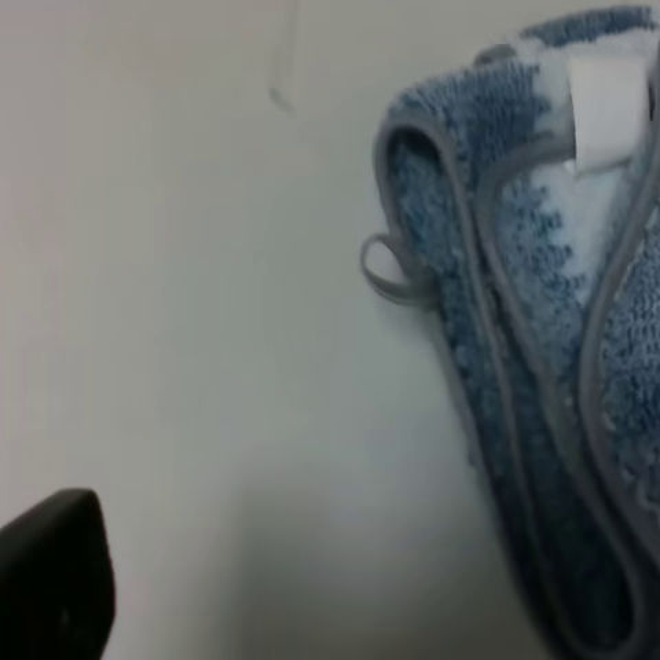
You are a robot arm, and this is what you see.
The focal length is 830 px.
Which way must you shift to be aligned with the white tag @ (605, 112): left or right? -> right
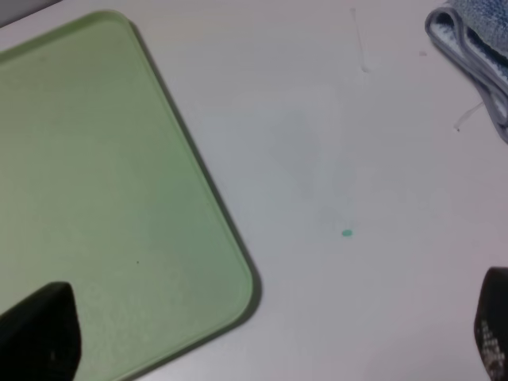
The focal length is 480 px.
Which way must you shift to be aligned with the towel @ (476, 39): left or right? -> right
